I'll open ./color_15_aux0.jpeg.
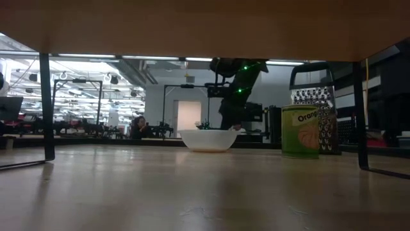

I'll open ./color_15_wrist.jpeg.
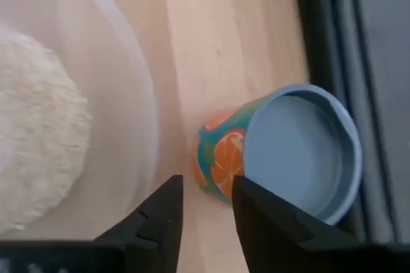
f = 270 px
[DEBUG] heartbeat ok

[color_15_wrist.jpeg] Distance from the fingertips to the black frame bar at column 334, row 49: 145 millimeters.
